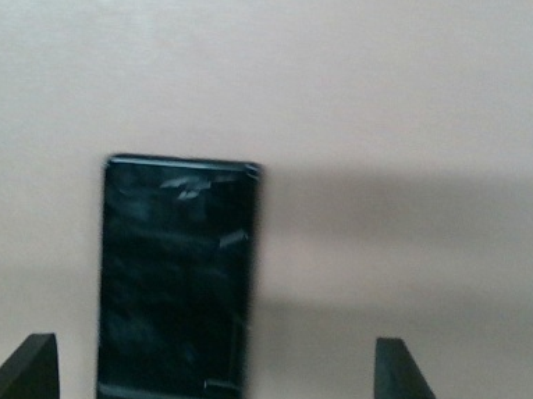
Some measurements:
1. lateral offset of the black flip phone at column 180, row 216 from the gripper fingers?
Left: 2.3 cm
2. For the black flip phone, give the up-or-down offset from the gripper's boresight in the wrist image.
Up: 2.3 cm
